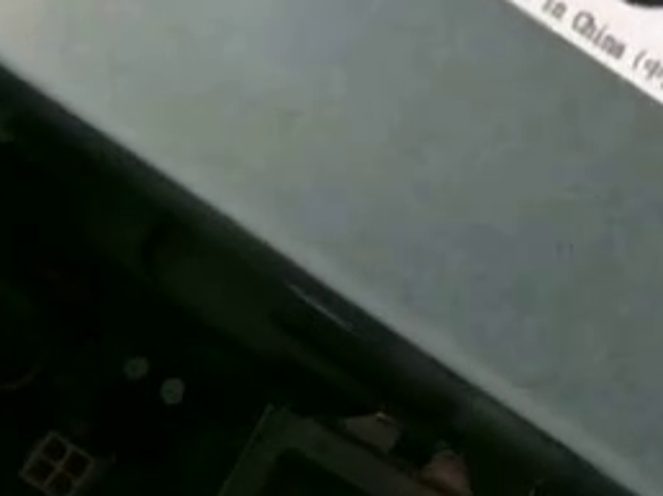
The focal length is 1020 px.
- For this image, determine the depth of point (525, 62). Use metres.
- The camera is 0.056 metres from point (525, 62).
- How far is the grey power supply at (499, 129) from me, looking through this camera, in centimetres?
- Roughly 5.6 centimetres.
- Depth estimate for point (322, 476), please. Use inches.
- Maybe 7.6 inches.
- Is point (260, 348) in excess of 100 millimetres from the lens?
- yes
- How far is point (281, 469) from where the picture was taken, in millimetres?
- 192 millimetres or so.
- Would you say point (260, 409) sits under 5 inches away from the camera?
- no
